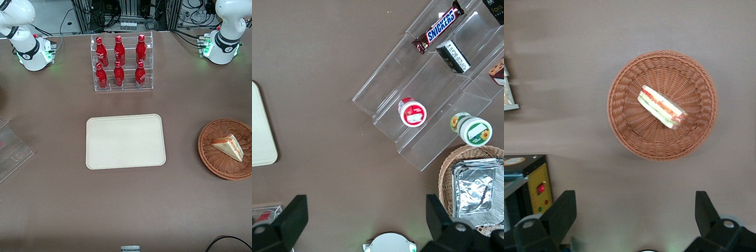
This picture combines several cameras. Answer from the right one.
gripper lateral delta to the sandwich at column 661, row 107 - Right by 3.7cm
